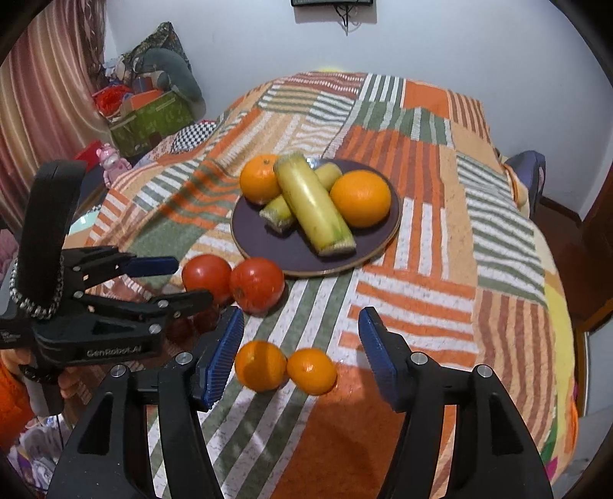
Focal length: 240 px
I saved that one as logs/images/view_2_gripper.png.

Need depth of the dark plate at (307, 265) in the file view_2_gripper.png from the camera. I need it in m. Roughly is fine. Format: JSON {"estimate_m": 0.22}
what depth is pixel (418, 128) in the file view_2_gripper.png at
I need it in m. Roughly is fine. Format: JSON {"estimate_m": 0.36}
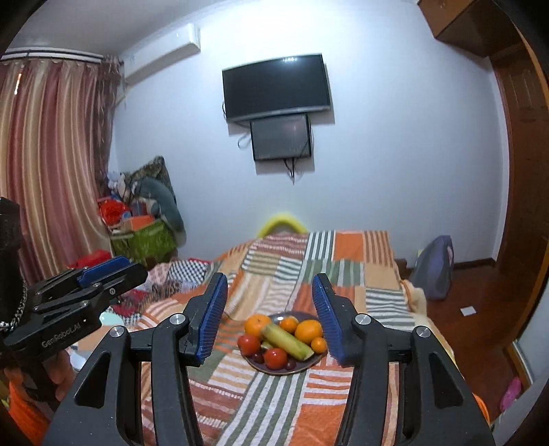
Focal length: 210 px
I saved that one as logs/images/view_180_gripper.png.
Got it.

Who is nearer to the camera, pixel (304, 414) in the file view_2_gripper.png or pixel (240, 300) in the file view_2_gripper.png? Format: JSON {"estimate": "pixel (304, 414) in the file view_2_gripper.png"}
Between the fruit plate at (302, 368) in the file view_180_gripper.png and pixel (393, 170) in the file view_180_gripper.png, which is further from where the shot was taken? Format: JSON {"estimate": "pixel (393, 170) in the file view_180_gripper.png"}
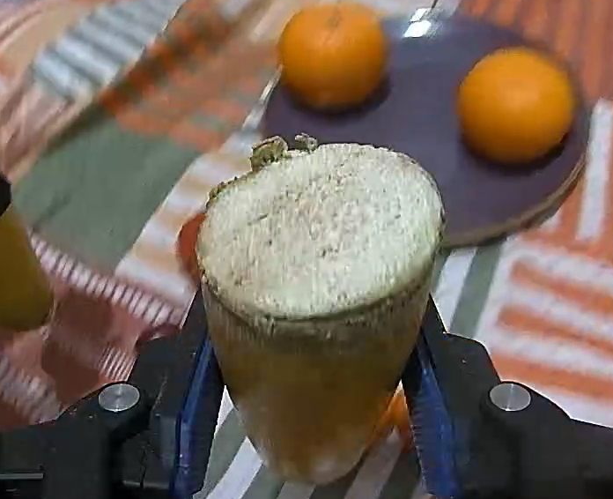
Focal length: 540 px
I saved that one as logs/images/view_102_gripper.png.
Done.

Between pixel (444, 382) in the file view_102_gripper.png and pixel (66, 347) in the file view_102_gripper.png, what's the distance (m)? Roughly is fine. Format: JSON {"estimate_m": 0.22}
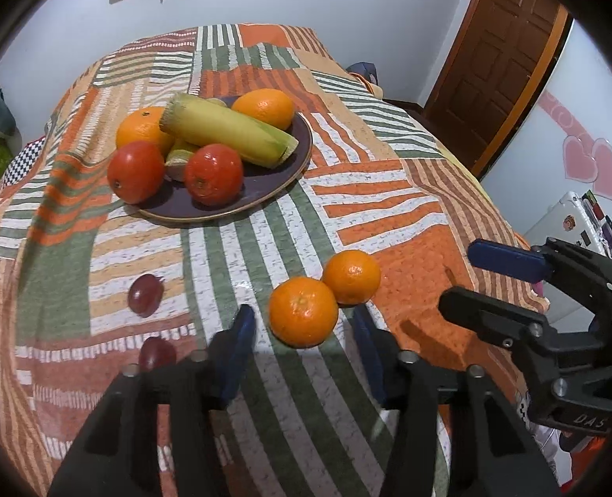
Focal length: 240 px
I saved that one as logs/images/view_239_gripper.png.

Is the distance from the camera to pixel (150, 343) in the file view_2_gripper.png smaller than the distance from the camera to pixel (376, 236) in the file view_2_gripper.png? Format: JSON {"estimate": true}
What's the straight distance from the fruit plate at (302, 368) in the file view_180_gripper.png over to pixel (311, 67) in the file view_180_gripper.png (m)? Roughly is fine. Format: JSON {"estimate_m": 1.55}
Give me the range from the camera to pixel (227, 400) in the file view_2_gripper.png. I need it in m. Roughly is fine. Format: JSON {"estimate_m": 0.14}
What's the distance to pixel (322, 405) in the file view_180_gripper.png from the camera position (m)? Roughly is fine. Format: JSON {"estimate_m": 0.25}
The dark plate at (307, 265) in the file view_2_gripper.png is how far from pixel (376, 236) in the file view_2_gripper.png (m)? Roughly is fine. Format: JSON {"estimate_m": 0.07}
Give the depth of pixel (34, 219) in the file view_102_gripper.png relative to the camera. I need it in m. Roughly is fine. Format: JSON {"estimate_m": 0.30}
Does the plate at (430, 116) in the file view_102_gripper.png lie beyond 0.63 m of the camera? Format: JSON {"estimate": false}
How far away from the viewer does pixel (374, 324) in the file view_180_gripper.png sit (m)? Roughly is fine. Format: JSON {"estimate_m": 0.07}
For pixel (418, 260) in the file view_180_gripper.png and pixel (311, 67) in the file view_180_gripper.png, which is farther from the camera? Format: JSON {"estimate": "pixel (418, 260) in the file view_180_gripper.png"}
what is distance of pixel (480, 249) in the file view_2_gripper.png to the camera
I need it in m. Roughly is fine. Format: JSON {"estimate_m": 0.20}
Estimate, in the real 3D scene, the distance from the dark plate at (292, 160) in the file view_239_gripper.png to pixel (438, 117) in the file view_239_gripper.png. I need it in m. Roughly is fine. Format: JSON {"estimate_m": 2.08}
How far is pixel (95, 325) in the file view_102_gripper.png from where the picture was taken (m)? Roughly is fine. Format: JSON {"estimate_m": 0.26}
